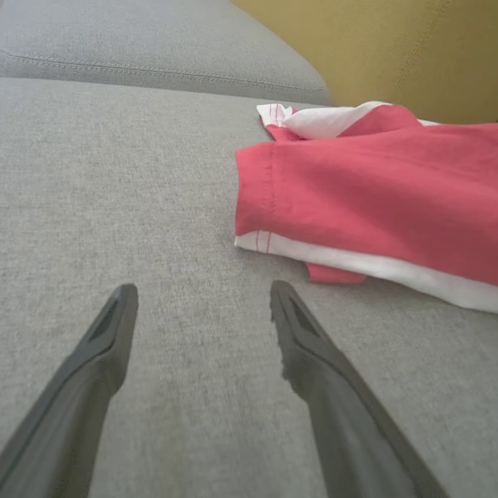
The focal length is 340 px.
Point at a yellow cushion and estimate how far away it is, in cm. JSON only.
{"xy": [409, 48], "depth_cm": 50.1}
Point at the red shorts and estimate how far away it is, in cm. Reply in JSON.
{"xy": [437, 200], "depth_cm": 14.4}
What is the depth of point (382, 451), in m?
0.057
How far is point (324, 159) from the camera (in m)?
0.150
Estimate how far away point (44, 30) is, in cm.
44.1
